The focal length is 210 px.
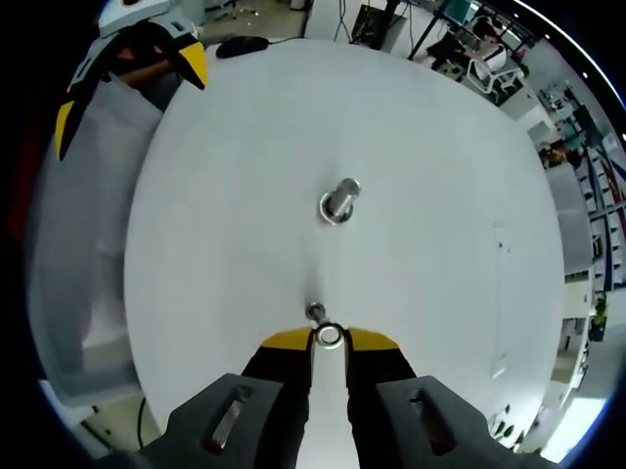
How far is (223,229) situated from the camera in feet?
0.672

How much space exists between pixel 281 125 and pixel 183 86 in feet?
0.787

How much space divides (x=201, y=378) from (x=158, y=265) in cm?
13.9

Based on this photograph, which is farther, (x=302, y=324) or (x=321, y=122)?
(x=321, y=122)

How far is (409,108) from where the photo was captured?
0.294 meters

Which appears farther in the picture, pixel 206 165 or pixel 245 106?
pixel 245 106

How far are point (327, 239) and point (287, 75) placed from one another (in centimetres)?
28.9

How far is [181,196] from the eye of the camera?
0.203m

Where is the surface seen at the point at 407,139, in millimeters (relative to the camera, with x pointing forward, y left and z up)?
(273, -131, 152)

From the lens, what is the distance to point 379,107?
0.917ft

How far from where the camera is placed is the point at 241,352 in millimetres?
181

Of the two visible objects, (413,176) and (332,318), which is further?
(413,176)

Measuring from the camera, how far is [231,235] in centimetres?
20.5

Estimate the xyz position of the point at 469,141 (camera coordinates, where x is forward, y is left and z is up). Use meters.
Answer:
(0.309, -0.299, 0.198)

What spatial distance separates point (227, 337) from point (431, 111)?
48.4 centimetres

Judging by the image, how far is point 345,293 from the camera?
0.695ft

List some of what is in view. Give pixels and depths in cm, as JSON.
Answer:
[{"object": "small washer", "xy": [329, 335], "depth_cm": 11.4}, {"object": "small bolt", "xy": [315, 313], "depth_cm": 19.6}, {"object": "large bolt", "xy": [339, 201], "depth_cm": 18.0}]

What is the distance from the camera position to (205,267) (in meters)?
0.194
